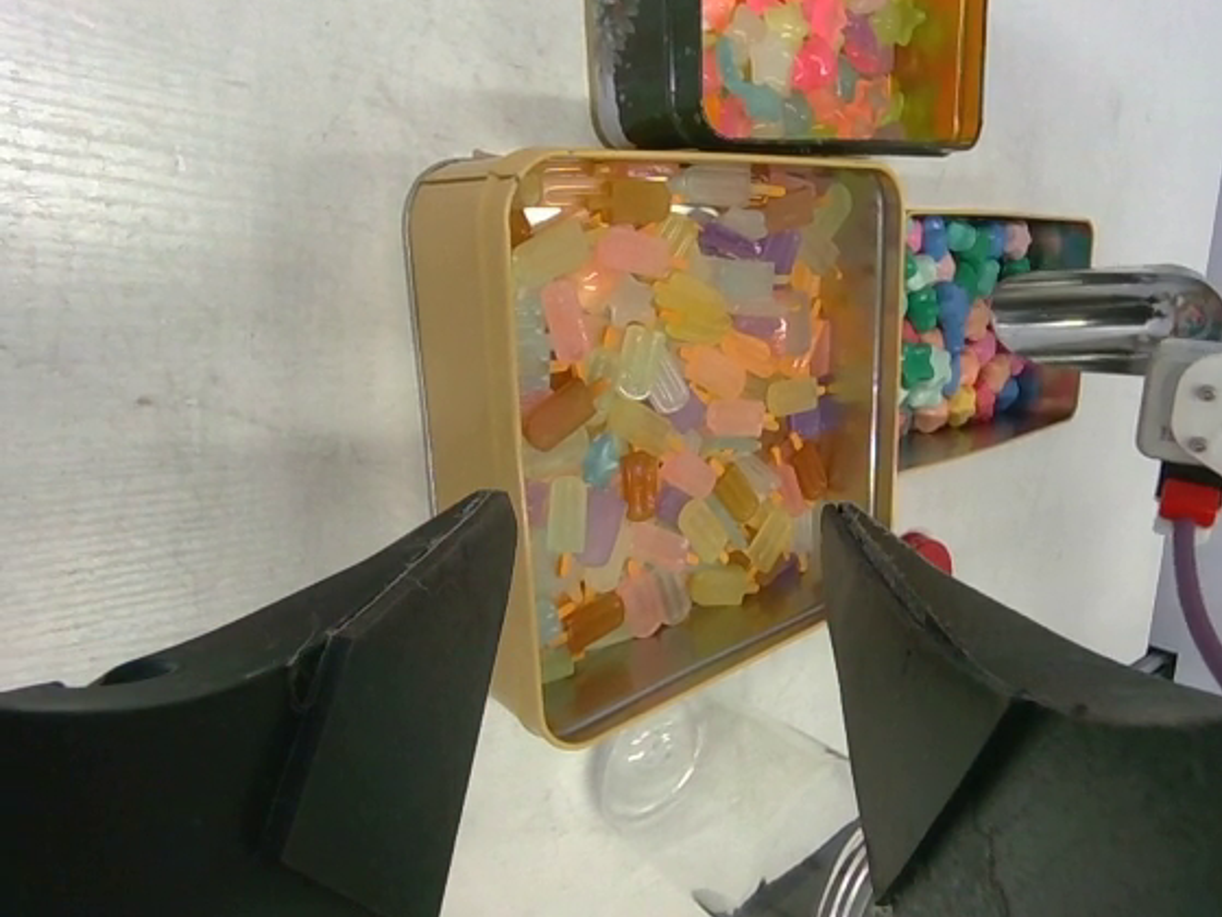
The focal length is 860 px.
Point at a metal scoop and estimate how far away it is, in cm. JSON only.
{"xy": [1098, 319], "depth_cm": 44.3}
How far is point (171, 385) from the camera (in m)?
0.226
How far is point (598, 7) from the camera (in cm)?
28.6
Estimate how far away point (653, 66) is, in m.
0.271
